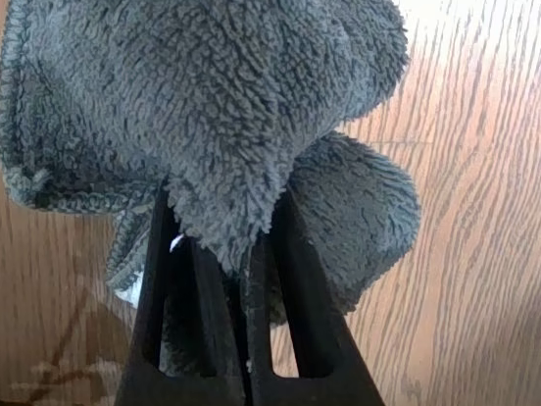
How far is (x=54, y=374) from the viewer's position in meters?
0.53

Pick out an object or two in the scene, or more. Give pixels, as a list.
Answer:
- dark grey cloth (198, 33)

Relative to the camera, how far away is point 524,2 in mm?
449

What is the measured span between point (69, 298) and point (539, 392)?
1.370ft

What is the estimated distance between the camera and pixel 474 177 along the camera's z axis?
0.50 m

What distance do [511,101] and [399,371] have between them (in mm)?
241

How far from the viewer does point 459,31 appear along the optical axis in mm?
450

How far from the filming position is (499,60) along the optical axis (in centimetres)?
46.3

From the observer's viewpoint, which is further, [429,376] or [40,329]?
[429,376]

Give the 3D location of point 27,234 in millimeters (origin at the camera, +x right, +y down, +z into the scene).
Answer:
(-191, 24, 471)

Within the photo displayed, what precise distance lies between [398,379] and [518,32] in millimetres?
295

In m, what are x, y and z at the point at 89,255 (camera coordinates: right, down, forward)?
(-0.144, 0.041, 0.484)

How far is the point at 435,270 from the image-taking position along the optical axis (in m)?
0.53

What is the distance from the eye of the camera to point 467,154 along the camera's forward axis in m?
0.49

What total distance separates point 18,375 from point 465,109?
0.42m

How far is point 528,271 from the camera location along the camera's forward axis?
0.54m
